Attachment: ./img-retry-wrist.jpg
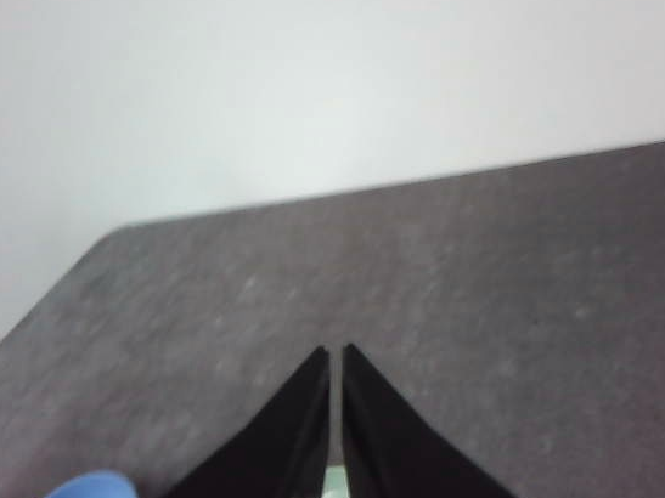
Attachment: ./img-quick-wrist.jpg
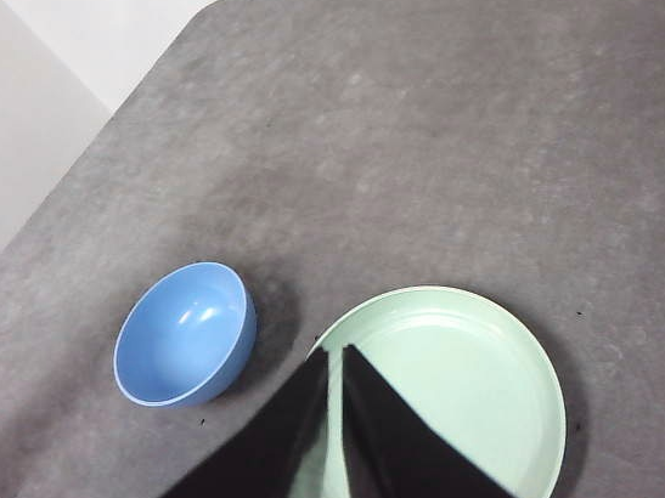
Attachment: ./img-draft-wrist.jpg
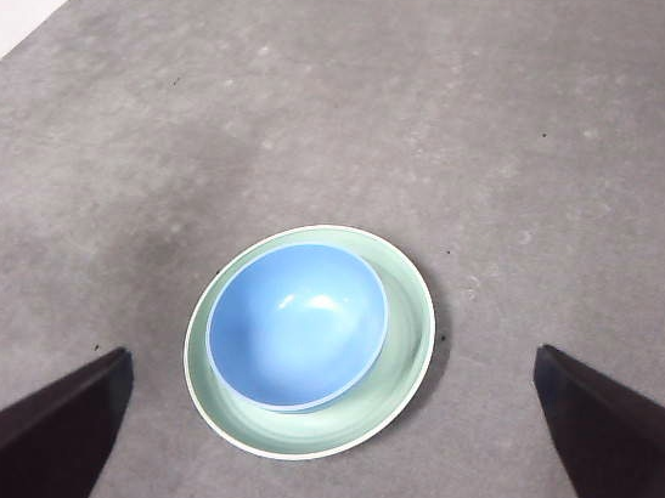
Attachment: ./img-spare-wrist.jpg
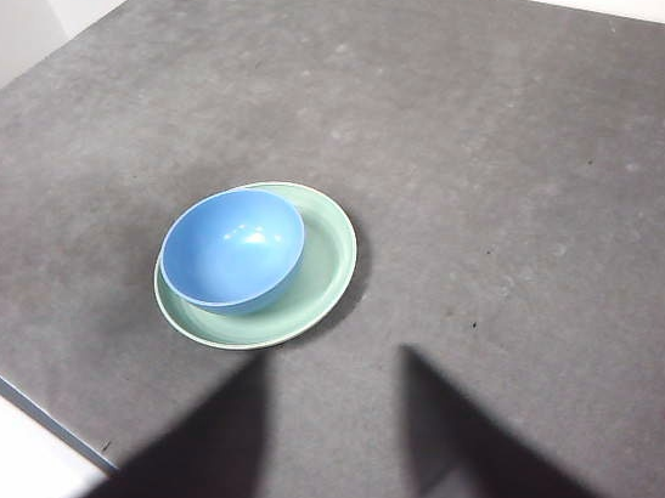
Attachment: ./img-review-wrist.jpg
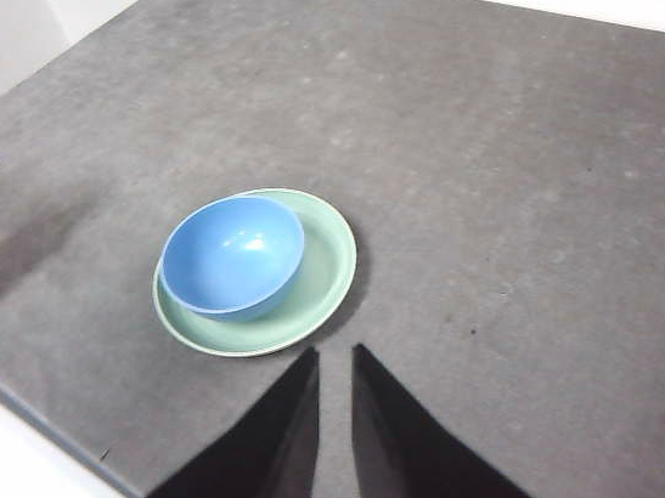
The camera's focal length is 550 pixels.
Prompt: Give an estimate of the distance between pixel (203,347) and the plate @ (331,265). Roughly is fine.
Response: Roughly 0.14 m.

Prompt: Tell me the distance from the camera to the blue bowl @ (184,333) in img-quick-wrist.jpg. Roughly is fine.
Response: 0.53 m or so.

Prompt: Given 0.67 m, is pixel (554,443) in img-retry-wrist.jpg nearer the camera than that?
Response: yes

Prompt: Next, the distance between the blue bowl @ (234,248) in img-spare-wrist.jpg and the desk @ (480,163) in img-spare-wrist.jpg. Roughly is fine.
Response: I get 0.29 m.

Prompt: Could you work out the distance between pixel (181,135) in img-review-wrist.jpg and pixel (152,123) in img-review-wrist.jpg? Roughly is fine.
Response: approx 0.06 m

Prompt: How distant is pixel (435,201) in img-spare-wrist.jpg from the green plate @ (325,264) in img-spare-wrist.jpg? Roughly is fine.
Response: ~0.14 m

